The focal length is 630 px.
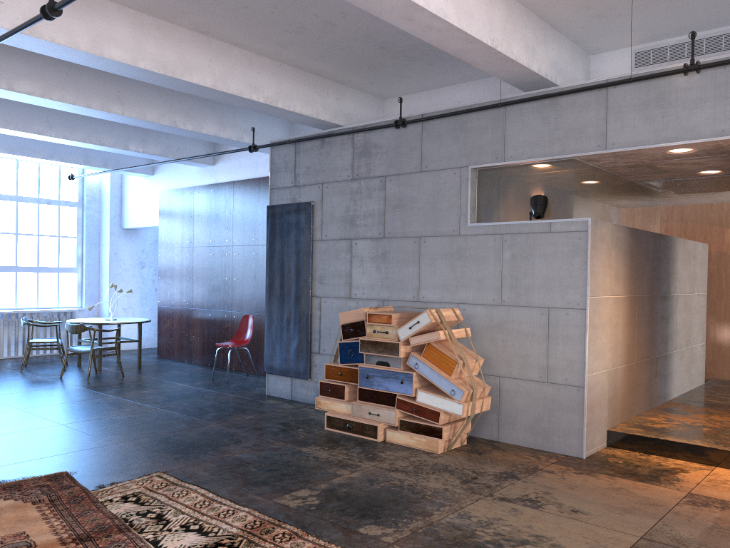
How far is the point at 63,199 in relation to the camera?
12.5m

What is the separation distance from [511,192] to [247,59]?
313 centimetres

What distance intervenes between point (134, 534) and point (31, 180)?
1048 centimetres

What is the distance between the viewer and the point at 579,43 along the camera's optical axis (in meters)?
6.35

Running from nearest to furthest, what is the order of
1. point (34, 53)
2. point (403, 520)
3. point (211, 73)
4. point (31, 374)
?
point (403, 520), point (211, 73), point (34, 53), point (31, 374)

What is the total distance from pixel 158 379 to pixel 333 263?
3.77 m

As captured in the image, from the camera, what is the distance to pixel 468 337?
5.97 metres

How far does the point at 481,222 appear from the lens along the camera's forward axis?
21.1 feet

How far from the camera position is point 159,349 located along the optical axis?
11943 millimetres

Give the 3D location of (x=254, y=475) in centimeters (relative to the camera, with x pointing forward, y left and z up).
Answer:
(499, 108, -148)

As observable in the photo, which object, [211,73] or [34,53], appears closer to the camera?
[211,73]

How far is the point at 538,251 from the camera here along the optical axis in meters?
5.91

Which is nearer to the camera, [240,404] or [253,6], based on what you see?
[253,6]

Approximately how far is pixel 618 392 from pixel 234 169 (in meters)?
7.15

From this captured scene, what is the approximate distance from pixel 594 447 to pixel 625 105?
10.0 ft

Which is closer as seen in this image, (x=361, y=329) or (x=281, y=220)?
(x=361, y=329)

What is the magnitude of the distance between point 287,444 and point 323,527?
2.04 metres

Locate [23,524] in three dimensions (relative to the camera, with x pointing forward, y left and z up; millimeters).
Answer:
(3861, 2254, -1448)

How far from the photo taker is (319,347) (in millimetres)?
7763

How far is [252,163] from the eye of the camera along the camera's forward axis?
10.2 m

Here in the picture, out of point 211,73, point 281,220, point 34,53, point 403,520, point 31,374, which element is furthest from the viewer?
point 31,374

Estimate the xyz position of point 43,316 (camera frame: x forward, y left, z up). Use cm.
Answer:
(1193, 659, -54)

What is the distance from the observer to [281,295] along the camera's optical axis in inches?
321
